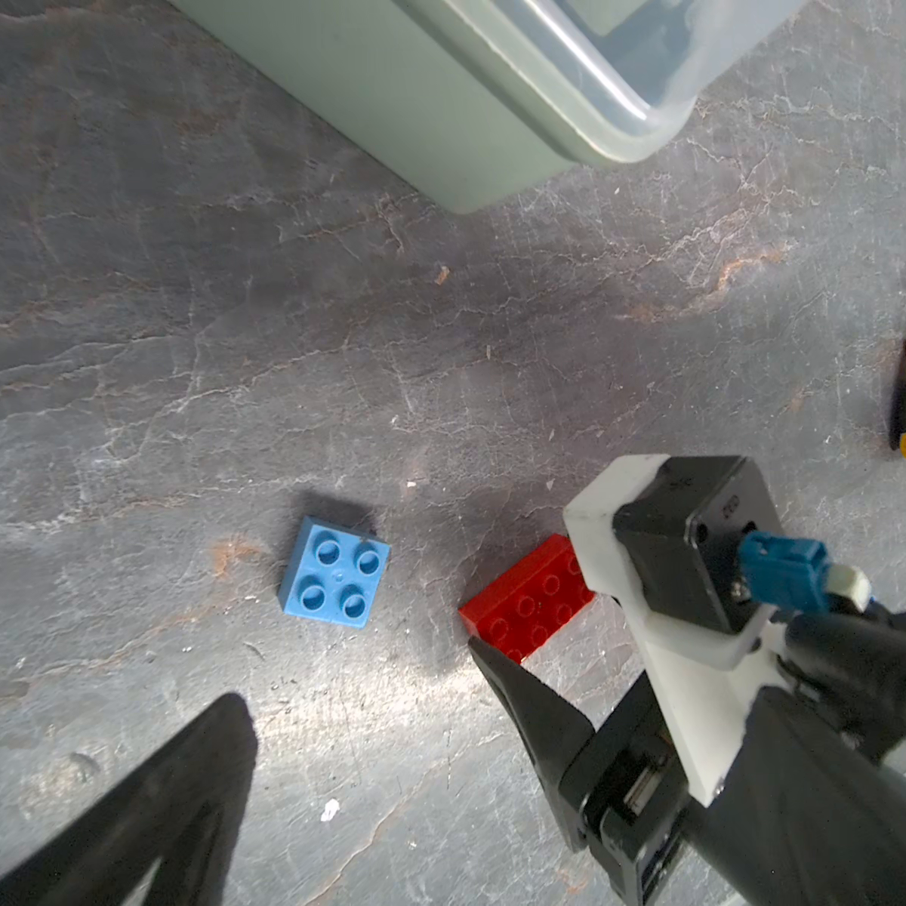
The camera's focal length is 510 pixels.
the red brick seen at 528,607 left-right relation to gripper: right
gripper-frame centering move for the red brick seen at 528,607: right 17 millimeters / down 84 millimeters
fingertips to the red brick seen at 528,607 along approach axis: 116 millimeters
